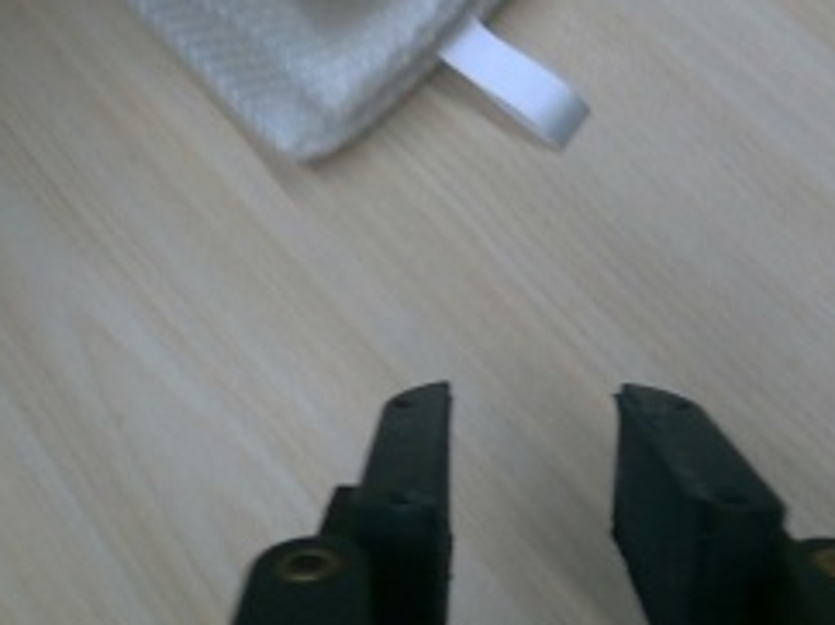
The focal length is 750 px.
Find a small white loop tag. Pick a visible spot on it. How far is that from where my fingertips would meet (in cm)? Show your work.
Where the fingertips would meet: pixel (530, 443), depth ≈ 11.2 cm
Small white loop tag: pixel (515, 88), depth ≈ 14.9 cm
Ahead = object depth − fingertip depth = 14.9 − 11.2 = 3.7 cm
Right of the fingertips ≈ 0.0 cm
Down from the fingertips ≈ -6.8 cm
Straight-line distance = √(ahead² + right² + down²) = √(3.7² + 0.0² + (-6.8)²) = 7.7 cm
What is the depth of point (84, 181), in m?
0.165
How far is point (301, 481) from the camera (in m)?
0.147
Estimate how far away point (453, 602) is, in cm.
13.9
